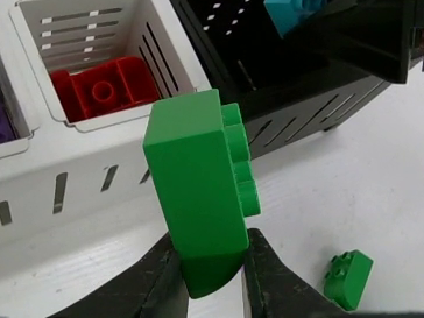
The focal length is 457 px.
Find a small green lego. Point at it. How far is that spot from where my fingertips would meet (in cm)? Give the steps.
Where the fingertips would meet: at (213, 236), depth ≈ 14.9 cm
Small green lego: at (348, 280), depth ≈ 37.4 cm
Ahead = object depth - fingertip depth = 37.4 - 14.9 = 22.5 cm
Right of the fingertips ≈ 10.2 cm
Down from the fingertips ≈ 6.0 cm
Distance = √(ahead² + right² + down²) = √(22.5² + 10.2² + 6.0²) = 25.4 cm
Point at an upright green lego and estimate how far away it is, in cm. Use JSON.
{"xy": [197, 186], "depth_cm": 11.1}
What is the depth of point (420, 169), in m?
0.489
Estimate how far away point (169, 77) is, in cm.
28.3
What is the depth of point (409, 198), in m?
0.469
